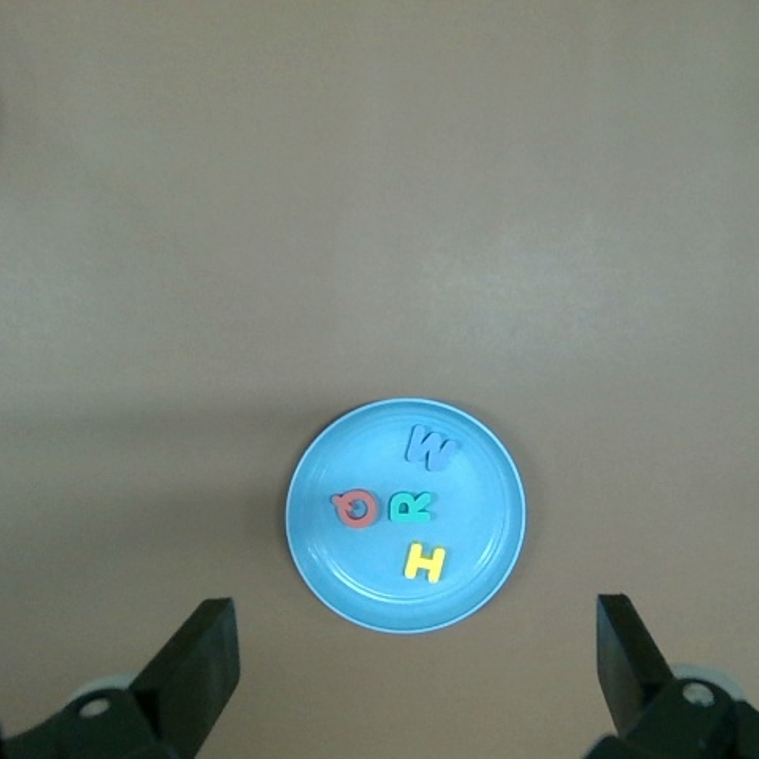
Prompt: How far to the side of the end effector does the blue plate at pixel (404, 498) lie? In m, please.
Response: 0.032 meters left to line up with the blue plate at pixel (404, 498).

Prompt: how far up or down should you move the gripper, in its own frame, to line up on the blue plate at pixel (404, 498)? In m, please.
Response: The up/down offset of the blue plate at pixel (404, 498) from the tool axis, in the end effector's frame, is 0.078 meters down.

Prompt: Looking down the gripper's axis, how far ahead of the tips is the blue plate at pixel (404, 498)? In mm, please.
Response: Approx. 343 millimeters.

